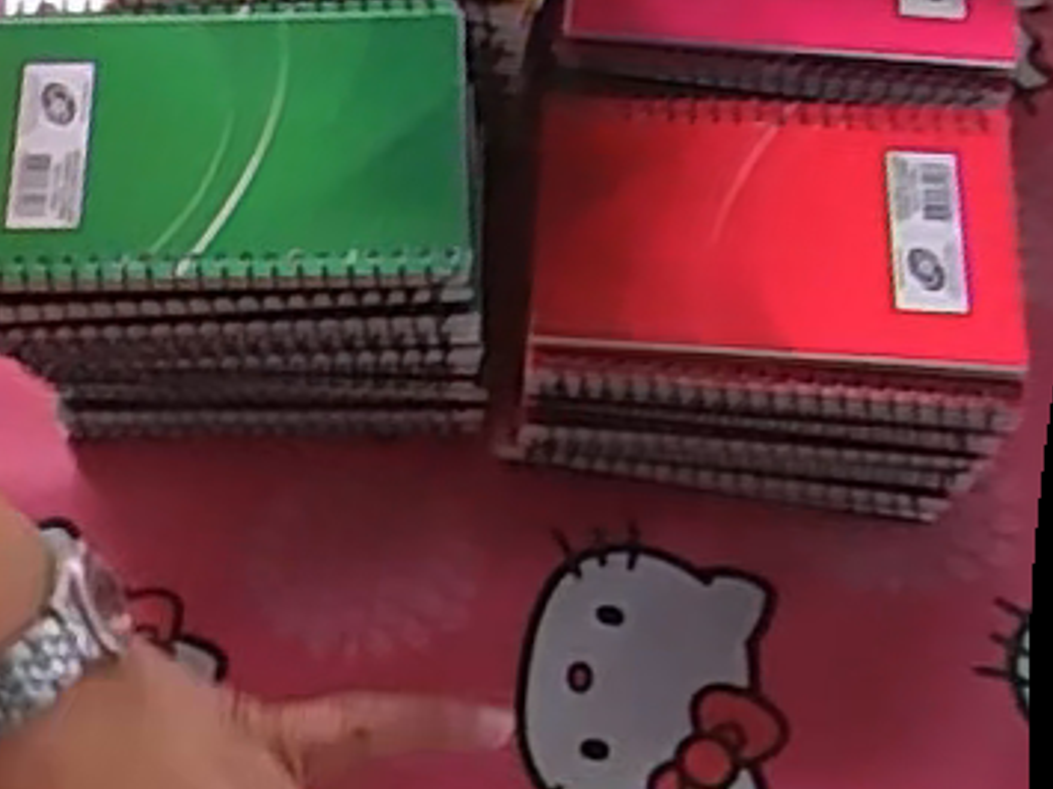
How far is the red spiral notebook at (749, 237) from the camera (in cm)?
46.8
